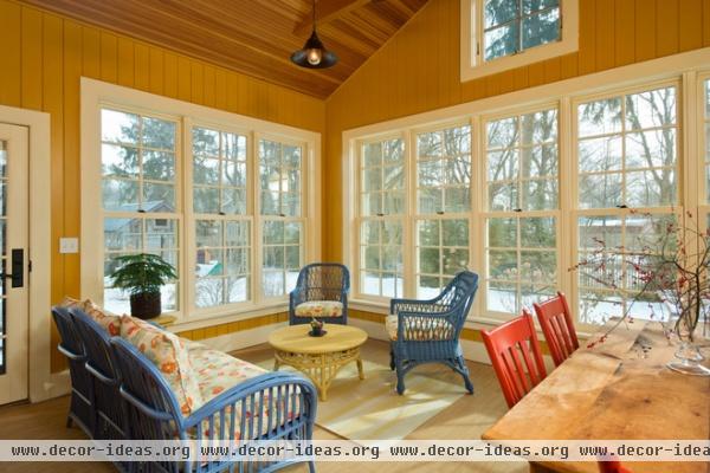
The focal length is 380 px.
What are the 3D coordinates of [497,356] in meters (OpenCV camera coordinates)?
(0.52, 0.44, 1.40)

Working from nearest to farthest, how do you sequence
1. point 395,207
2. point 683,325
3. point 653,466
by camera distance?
point 653,466, point 683,325, point 395,207

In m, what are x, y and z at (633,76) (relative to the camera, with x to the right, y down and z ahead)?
(2.19, -1.26, 3.03)

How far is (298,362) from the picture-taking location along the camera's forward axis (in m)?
2.94

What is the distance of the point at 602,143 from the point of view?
3.29 meters

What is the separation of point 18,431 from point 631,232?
4.74m

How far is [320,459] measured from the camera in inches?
88.0

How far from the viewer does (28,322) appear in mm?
3014

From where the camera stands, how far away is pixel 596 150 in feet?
10.9

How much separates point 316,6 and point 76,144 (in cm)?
254

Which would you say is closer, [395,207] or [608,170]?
[608,170]

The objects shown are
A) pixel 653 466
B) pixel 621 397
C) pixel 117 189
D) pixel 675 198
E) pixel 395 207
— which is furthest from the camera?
pixel 395 207

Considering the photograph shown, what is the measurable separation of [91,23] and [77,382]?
2875 millimetres

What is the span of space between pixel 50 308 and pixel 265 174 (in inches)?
97.5

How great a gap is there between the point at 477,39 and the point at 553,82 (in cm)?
95

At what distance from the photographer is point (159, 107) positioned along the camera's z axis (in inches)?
144

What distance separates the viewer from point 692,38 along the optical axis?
2.83m

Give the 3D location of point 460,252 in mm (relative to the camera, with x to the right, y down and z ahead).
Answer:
(1125, 170, 4086)

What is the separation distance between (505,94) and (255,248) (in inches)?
123

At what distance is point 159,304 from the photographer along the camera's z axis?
10.9ft

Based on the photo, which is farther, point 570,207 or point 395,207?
point 395,207

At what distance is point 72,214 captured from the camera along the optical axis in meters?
3.20
